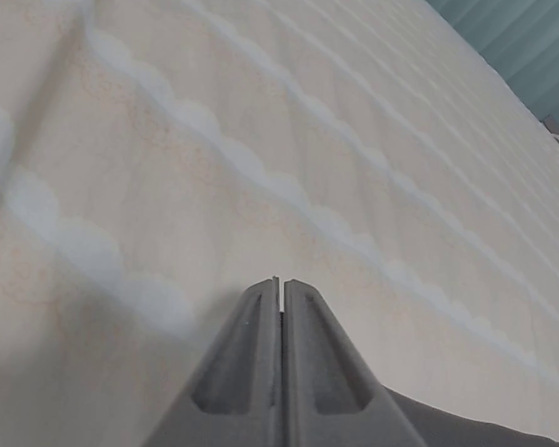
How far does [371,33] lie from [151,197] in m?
0.342

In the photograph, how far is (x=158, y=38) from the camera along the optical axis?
147mm

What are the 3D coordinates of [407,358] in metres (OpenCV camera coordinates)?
(0.063, 0.071, 0.162)

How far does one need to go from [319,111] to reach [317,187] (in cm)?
6.3

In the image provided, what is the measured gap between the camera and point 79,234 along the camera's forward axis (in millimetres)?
100

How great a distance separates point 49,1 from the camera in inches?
4.37

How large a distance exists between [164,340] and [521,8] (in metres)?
1.736

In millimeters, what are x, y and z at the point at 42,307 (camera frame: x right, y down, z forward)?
(-70, 30, 87)

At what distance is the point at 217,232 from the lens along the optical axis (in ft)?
0.431

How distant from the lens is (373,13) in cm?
38.0

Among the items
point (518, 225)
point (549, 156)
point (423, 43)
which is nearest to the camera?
point (518, 225)

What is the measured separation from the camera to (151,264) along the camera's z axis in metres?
0.112

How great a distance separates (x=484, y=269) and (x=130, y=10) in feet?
1.020

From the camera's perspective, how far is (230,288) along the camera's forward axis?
126 mm

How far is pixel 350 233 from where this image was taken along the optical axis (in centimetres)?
17.4

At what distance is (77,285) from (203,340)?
0.045 m

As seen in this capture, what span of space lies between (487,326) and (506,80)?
5.411 feet

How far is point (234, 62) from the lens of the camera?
174 mm

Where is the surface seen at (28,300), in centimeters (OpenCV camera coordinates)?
(-7.4, 2.8, 8.5)

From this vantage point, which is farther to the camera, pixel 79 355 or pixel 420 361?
pixel 420 361

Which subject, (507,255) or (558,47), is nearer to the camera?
(507,255)

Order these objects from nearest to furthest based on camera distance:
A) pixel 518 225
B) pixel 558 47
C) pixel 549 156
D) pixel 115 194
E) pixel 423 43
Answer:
1. pixel 115 194
2. pixel 518 225
3. pixel 423 43
4. pixel 549 156
5. pixel 558 47

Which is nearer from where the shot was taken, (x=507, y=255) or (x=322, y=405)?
(x=322, y=405)
